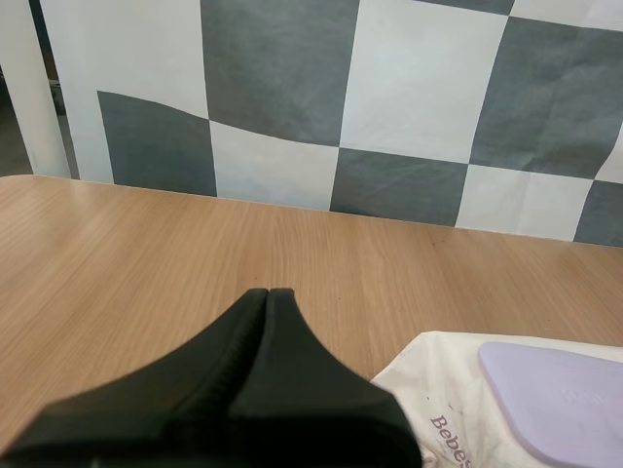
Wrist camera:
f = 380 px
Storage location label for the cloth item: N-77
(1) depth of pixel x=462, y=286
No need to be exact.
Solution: Roughly 368mm.
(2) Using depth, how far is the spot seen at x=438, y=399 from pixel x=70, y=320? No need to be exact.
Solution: About 259mm apart.
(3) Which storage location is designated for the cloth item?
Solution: N-77
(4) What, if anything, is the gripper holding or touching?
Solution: The gripper does not appear to be holding anything.
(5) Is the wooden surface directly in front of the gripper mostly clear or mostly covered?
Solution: Mostly clear
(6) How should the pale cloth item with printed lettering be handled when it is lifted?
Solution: Grasp a fabric edge gently
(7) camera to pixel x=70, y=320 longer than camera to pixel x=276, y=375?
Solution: yep
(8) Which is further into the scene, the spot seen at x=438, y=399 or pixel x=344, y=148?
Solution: Pixel x=344, y=148 is farther.
